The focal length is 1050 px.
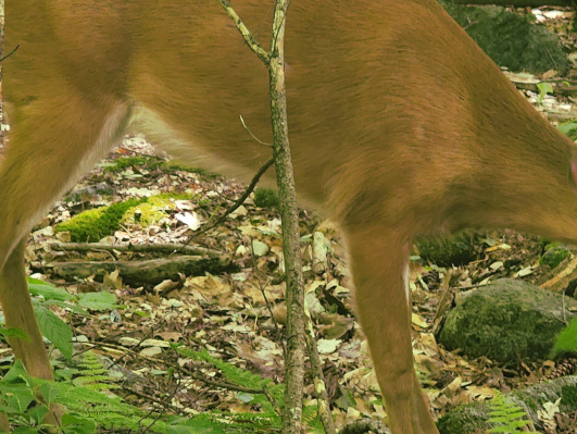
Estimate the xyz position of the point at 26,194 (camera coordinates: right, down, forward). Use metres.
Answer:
(-1.14, -0.10, 4.78)

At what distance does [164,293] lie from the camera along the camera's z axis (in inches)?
237

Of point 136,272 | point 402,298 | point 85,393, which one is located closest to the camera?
point 85,393

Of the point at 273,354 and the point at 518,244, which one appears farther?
the point at 518,244

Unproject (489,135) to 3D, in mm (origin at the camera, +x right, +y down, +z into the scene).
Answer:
(910, -369, 4682)

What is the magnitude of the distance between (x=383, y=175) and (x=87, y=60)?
1431 millimetres

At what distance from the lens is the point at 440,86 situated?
471 cm

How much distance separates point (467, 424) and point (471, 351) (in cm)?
78

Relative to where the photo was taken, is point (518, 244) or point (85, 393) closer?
point (85, 393)

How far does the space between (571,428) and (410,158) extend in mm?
1342

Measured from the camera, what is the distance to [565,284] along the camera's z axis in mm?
5784

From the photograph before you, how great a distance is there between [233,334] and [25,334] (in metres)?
1.15

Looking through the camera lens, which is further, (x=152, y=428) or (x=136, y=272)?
(x=136, y=272)

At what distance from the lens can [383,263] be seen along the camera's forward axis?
4573mm

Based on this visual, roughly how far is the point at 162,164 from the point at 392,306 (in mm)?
3965

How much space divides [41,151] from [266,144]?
1.05 meters

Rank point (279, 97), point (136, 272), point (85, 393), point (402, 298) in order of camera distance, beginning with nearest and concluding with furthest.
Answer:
point (279, 97) < point (85, 393) < point (402, 298) < point (136, 272)

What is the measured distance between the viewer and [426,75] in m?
4.72

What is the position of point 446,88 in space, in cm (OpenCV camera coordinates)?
(72, -58, 472)

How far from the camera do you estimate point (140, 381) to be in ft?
15.8

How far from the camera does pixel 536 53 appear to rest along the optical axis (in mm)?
9125

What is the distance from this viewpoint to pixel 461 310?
5.39 metres

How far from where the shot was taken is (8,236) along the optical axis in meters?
4.73
